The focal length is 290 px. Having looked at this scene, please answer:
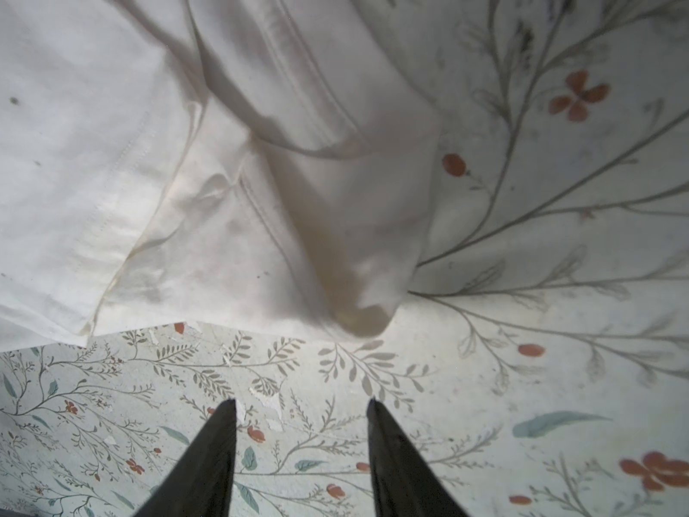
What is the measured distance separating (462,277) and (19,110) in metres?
0.18

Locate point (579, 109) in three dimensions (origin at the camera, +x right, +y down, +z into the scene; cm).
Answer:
(6.4, -3.9, 9.0)

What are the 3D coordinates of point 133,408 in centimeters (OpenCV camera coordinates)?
(-15.9, 10.6, 19.9)

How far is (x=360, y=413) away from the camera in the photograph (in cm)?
15.1

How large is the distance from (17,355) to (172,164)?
10.38 inches

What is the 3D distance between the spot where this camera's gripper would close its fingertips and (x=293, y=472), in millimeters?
118

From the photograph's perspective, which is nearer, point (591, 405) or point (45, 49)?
point (45, 49)

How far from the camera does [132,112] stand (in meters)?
0.10

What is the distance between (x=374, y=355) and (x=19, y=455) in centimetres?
46.7

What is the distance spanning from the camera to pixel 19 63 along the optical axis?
0.293 feet

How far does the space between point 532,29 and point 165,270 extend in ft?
0.47

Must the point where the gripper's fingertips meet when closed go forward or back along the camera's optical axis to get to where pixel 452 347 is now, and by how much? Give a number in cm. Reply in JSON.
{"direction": "forward", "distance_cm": 3.2}

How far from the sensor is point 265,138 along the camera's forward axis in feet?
0.35

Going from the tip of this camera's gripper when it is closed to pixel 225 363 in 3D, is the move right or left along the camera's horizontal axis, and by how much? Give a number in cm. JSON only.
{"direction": "left", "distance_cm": 5.4}

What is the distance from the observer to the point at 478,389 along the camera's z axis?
13.1cm

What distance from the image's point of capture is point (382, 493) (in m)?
0.09

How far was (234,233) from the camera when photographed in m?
0.10

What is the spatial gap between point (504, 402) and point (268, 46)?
15.7cm

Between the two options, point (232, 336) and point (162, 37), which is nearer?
point (162, 37)

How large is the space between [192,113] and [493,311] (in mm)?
132

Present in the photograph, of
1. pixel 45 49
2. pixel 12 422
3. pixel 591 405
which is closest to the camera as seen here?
pixel 45 49

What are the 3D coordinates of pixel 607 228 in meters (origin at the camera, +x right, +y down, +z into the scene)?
(0.078, -0.009, 0.101)

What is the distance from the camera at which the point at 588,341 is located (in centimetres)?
11.5

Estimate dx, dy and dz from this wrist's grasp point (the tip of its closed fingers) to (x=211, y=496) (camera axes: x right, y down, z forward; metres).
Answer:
(-0.016, 0.004, -0.029)

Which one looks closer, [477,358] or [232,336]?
[477,358]

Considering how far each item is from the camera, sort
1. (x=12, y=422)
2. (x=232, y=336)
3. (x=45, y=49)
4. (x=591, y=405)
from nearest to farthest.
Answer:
(x=45, y=49)
(x=591, y=405)
(x=232, y=336)
(x=12, y=422)

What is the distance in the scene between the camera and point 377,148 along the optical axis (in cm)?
10.1
